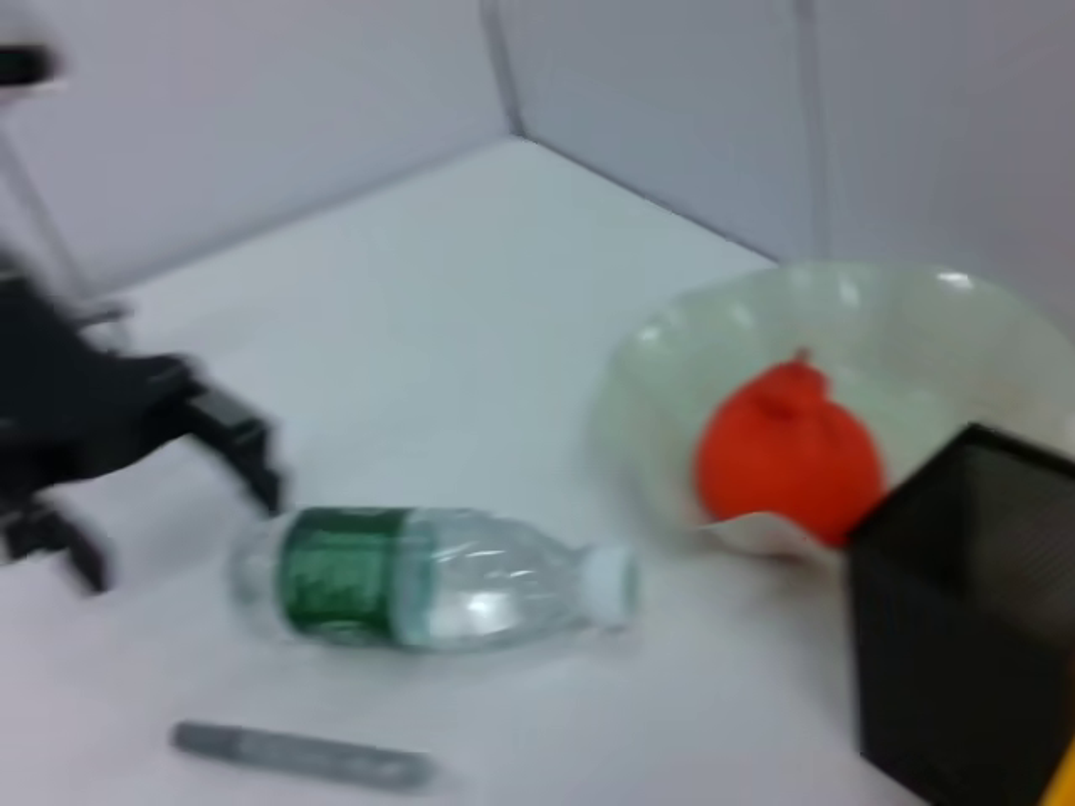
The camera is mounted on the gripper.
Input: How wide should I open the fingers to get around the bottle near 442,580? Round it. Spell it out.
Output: Six centimetres.
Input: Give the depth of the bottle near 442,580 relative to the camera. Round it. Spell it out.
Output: Forty-two centimetres.
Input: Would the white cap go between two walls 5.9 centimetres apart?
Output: Yes.
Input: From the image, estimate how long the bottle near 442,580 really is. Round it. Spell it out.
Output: Eighteen centimetres.
